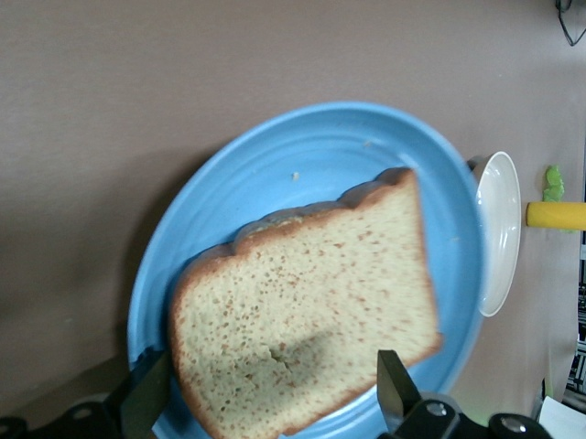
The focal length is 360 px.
Lining my fingers up with the slice takes a sideways move of 0.6 centimetres right.
Your fingertips get to the blue plate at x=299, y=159 if you move the hand 1.2 centimetres right, 9.4 centimetres up and 3.2 centimetres forward.
The remaining forward travel before the fingers are even with the slice is 0.6 centimetres.
To aim directly at the slice, the end effector must shift, in its own camera frame, up.
